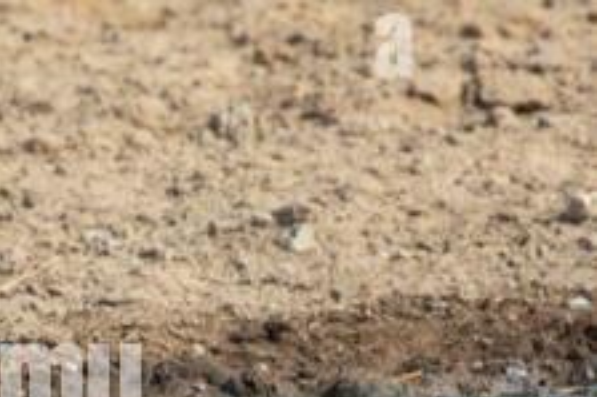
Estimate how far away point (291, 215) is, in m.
15.320
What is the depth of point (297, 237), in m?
15.180
